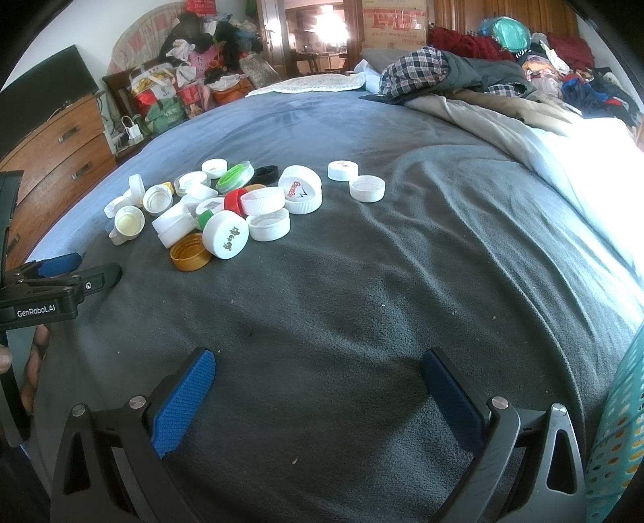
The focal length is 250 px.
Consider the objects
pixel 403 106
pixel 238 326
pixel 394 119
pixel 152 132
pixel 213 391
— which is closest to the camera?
pixel 213 391

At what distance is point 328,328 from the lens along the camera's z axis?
0.12 meters

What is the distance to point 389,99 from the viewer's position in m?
0.51

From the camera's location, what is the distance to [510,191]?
0.713 ft

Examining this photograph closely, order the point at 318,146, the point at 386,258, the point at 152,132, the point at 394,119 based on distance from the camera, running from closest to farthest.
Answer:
the point at 386,258 < the point at 318,146 < the point at 394,119 < the point at 152,132

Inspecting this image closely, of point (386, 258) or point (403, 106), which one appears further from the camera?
point (403, 106)

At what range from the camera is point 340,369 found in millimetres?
102

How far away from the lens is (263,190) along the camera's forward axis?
16.9cm

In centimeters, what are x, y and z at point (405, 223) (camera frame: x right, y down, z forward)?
(6.4, -3.9, 16.9)

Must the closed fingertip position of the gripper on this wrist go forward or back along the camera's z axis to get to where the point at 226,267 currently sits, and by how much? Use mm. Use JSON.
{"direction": "forward", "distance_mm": 20}

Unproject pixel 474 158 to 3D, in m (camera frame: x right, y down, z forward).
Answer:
(0.227, -0.171, 0.273)

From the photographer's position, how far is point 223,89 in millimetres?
1103

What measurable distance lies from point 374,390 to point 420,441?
0.102ft

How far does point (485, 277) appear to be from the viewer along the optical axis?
5.15 inches

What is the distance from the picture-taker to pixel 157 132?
960 millimetres

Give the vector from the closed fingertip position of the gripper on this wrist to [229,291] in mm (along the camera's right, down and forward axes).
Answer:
(-51, -29, 7)

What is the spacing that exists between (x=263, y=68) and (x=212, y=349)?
6.643ft

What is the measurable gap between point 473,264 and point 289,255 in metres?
0.12

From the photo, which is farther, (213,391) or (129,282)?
(129,282)

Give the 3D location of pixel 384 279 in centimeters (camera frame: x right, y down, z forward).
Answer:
(3.8, 0.1, 13.5)

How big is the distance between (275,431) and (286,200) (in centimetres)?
15.1

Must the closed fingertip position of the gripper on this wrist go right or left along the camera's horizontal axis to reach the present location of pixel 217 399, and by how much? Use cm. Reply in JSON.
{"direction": "left", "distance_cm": 4.5}

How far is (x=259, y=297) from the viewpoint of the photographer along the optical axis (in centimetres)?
13.2

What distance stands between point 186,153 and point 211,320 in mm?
336

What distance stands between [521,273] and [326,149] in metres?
0.25

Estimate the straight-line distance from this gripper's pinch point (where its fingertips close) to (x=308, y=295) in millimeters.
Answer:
28

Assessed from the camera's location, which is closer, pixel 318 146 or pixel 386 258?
pixel 386 258
